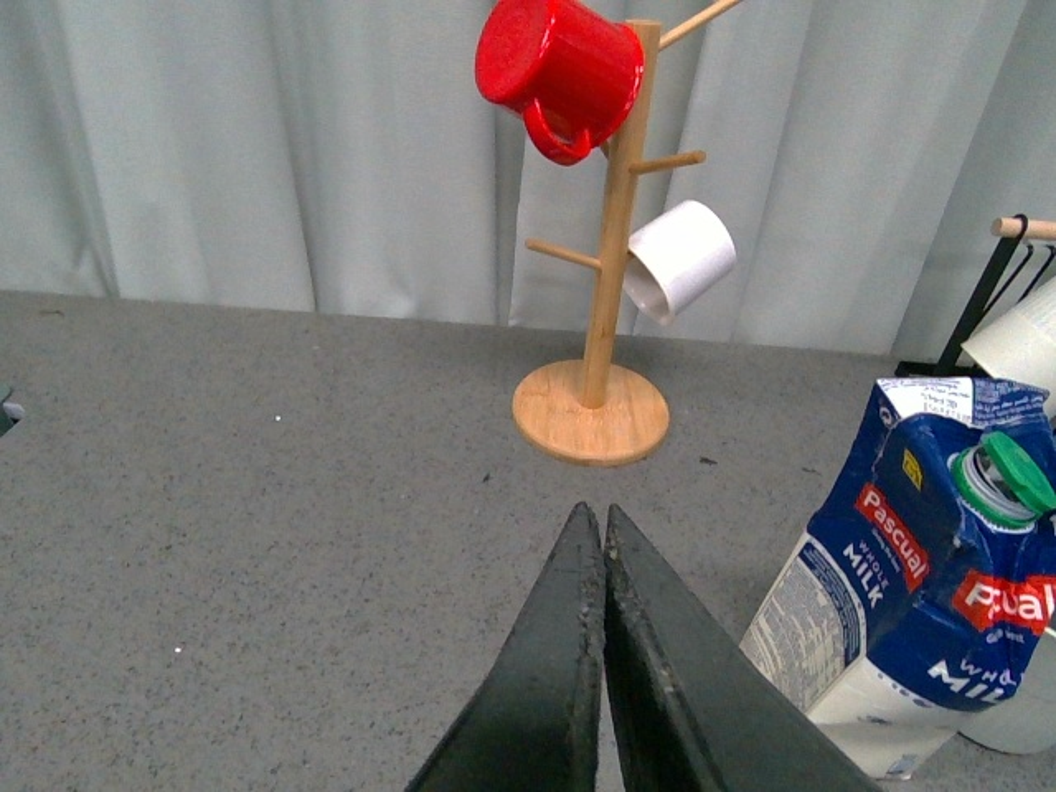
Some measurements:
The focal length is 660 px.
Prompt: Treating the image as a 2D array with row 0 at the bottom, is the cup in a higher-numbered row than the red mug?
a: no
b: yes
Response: a

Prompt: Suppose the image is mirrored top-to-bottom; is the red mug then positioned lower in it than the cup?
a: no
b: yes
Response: b

